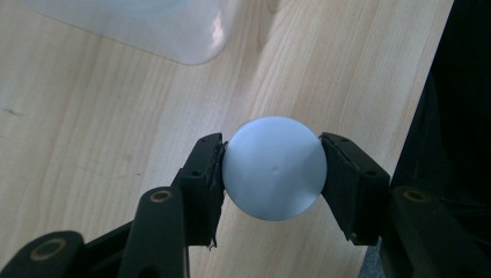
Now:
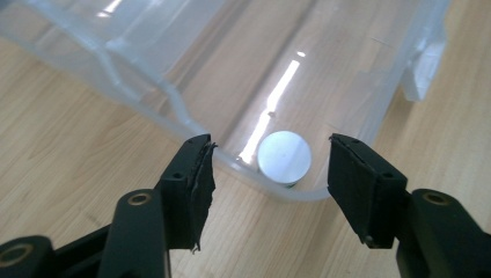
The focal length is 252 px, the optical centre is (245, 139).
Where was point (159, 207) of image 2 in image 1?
on the gripper
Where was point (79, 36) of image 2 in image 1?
out of view
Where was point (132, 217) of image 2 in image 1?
on the gripper
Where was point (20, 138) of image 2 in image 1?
out of view
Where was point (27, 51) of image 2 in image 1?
out of view
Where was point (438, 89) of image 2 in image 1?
out of view
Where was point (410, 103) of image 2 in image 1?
out of view
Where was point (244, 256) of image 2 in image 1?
[160, 132]
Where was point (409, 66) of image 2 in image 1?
out of view
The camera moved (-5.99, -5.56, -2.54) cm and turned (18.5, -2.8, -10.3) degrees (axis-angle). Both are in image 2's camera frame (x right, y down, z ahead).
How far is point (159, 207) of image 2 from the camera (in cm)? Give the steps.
In image 1: it moves with the camera, so can't triangulate
Depth by eye ≈ 6.5 cm
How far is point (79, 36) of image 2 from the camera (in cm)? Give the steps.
In image 1: out of view, so can't triangulate
Depth by eye ≈ 15.9 cm
